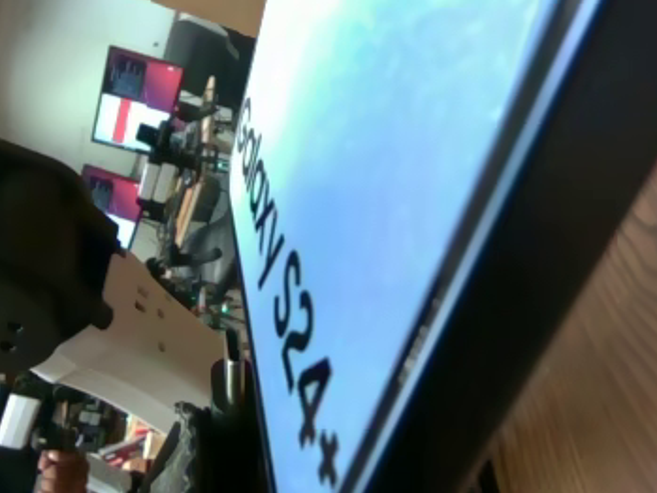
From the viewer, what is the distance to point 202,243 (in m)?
2.01

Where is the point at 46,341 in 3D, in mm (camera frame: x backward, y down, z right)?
(-250, 41, -121)

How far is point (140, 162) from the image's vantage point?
257.6cm

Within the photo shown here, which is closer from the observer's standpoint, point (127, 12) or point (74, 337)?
point (74, 337)

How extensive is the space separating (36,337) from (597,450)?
1.090 feet

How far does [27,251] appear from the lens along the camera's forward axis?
0.802 feet

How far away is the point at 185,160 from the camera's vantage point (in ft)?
7.40

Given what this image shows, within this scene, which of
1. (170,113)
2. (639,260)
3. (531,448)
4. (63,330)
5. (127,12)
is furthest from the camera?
(127,12)

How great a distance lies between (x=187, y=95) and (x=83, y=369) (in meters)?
2.44

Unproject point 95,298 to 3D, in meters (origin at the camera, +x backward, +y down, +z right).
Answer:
(-0.266, 0.024, -0.106)

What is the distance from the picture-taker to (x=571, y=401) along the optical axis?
0.42 m

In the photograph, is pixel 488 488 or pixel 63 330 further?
pixel 488 488

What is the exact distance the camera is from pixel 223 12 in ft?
2.27

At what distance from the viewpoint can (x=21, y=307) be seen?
23.6 centimetres

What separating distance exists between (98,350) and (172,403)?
5.9 cm

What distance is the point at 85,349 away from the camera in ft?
0.90

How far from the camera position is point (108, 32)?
3.26 meters

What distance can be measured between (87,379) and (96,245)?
6.6 centimetres

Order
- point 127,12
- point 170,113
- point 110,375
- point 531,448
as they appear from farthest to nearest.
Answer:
1. point 127,12
2. point 170,113
3. point 531,448
4. point 110,375

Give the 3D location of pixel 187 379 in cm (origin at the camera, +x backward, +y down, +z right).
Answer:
(-31.0, 6.8, -7.3)

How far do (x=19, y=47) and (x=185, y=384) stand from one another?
11.558 feet

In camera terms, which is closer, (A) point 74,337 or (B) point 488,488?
(A) point 74,337

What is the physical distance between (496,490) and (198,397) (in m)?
0.26
